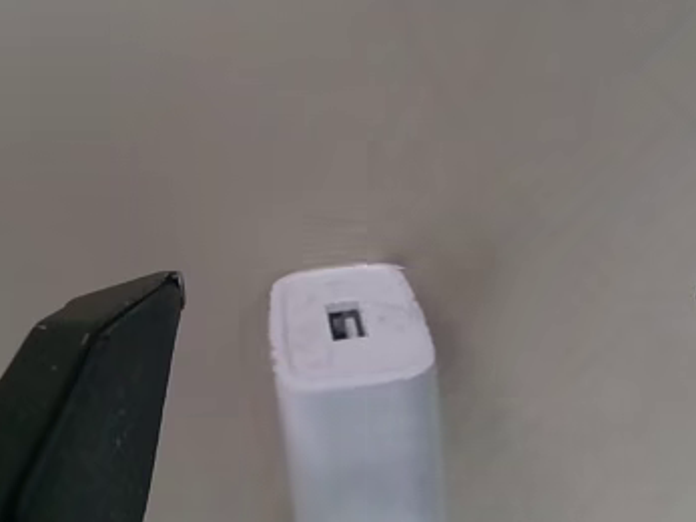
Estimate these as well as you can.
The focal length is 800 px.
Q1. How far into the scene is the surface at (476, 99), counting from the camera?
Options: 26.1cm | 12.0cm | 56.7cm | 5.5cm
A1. 12.0cm

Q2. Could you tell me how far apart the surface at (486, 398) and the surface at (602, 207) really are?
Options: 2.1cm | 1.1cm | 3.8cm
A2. 3.8cm

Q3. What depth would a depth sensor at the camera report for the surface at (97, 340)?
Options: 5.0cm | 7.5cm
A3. 7.5cm

